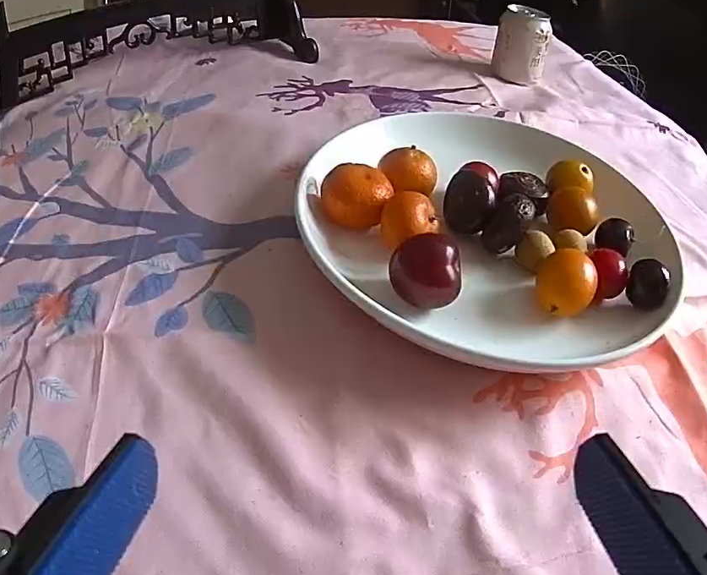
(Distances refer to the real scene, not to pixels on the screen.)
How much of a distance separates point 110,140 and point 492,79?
1.407ft

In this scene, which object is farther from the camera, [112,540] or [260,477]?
[260,477]

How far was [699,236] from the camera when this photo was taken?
0.360 m

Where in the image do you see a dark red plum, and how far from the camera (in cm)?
[425, 271], 26.3 cm

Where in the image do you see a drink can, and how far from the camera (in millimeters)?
(522, 45), 539 millimeters

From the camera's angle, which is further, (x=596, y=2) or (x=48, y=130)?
(x=596, y=2)

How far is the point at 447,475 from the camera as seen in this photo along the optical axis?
0.220 m

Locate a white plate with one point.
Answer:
(499, 345)

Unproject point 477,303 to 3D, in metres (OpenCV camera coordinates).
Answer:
(0.071, 0.009, 0.291)

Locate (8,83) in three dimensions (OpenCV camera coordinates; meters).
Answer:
(-0.379, -0.223, 0.445)

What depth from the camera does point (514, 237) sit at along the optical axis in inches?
11.90

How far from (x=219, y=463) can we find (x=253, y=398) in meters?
0.038

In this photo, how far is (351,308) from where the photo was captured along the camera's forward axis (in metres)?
0.289

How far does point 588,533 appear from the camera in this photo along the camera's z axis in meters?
0.199

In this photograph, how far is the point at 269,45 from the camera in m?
0.606

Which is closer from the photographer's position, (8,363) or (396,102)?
(8,363)

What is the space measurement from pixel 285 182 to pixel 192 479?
0.739 ft

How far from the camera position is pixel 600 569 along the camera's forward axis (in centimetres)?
18.5

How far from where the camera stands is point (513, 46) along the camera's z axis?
545 mm

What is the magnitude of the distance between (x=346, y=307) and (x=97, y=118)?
341mm
